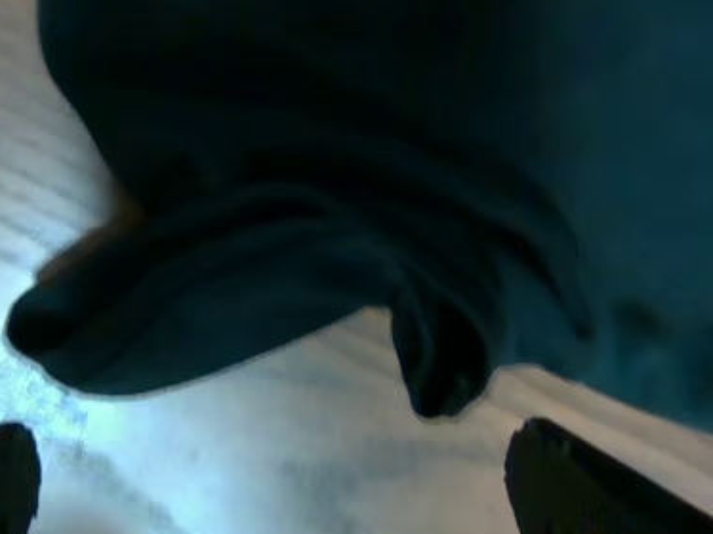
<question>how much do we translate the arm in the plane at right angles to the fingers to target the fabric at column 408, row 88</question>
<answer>0.037 meters right / 0.033 meters up.</answer>
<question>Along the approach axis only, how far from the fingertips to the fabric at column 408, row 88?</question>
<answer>0.100 meters.</answer>
